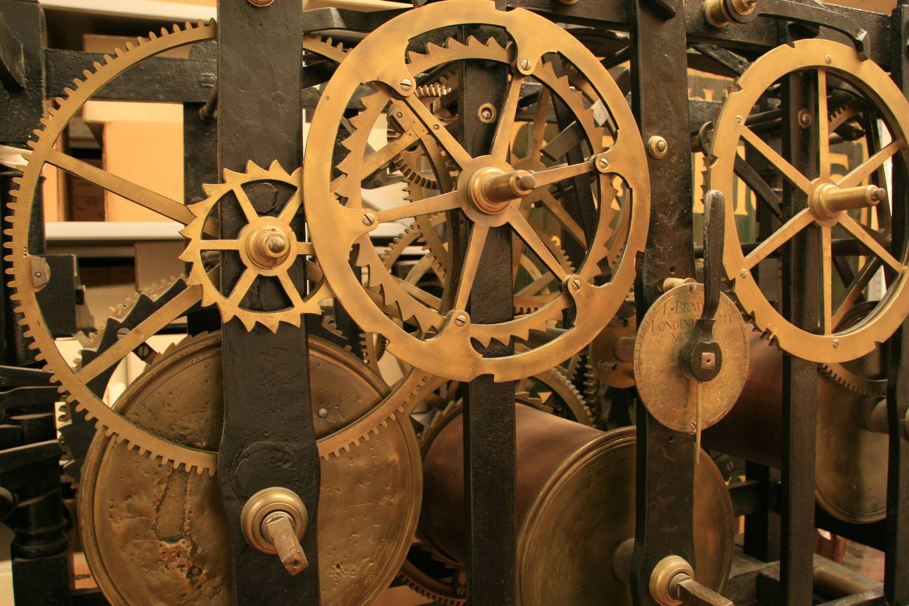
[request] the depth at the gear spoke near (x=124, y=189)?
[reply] 0.957 m
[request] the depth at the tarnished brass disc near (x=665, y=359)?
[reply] 1.034 m
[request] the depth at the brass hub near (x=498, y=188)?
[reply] 0.947 m
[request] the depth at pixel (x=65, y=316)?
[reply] 1.164 m
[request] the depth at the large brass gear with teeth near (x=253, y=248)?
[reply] 0.914 m
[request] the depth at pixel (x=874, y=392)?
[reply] 1.320 m
